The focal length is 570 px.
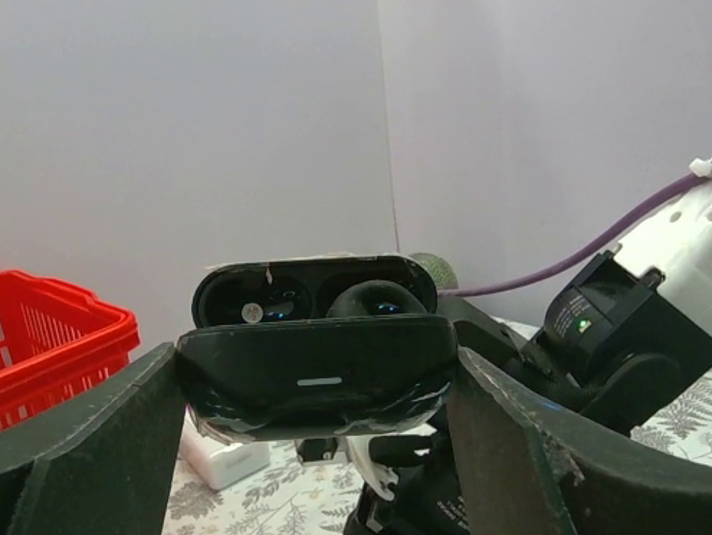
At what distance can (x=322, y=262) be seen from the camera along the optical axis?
0.155 metres

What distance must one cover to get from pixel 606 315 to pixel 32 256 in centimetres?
64.1

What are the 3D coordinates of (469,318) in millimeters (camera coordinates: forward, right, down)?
(312, 62, 28)

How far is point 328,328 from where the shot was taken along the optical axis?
0.415 feet

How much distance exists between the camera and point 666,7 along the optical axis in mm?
678

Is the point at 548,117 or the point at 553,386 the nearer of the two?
the point at 553,386

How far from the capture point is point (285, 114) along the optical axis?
2.893 ft

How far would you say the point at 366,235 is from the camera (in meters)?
1.043

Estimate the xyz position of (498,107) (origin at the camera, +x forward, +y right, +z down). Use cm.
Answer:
(86.7, 21.2, -24.0)

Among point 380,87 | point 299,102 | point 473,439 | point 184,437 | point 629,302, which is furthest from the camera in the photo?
point 380,87

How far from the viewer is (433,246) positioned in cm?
104.2

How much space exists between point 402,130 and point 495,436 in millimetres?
949

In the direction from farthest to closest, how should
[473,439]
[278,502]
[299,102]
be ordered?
[299,102], [278,502], [473,439]

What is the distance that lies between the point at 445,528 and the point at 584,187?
1.976 feet

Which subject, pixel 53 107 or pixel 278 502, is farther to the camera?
pixel 53 107

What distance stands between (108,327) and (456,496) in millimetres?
286

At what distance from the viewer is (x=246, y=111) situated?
2.739ft

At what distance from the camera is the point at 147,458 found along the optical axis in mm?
112

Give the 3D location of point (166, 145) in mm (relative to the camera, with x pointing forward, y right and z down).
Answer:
(760, -259, -165)

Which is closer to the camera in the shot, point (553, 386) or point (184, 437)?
point (553, 386)

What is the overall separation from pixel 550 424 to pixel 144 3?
776 millimetres

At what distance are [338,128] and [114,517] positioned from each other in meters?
0.906

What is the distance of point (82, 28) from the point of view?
66.5 centimetres
